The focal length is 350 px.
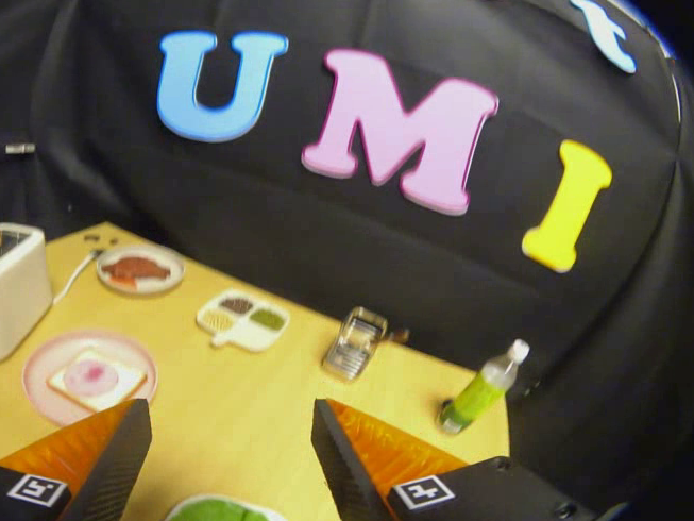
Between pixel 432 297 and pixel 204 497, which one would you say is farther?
pixel 432 297

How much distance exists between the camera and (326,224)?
73.7 centimetres

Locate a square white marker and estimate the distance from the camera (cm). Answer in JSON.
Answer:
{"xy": [37, 489], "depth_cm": 4.1}

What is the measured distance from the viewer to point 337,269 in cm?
77.5

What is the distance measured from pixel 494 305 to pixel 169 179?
2.799 feet

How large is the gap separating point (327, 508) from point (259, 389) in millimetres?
241

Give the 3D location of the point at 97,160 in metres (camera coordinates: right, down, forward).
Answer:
(-0.720, -0.365, 0.807)

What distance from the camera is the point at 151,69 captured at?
0.655 meters

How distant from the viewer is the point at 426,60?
0.553m

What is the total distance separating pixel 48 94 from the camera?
0.689 metres

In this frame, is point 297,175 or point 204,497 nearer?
point 204,497

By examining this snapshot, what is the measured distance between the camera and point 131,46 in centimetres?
62.9

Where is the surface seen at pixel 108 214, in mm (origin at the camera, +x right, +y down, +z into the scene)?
(-717, -174, 880)

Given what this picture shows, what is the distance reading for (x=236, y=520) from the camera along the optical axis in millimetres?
263

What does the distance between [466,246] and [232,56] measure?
672 mm

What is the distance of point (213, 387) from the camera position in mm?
462

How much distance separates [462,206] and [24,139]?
1289 mm

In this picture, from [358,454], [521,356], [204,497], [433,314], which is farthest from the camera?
[433,314]
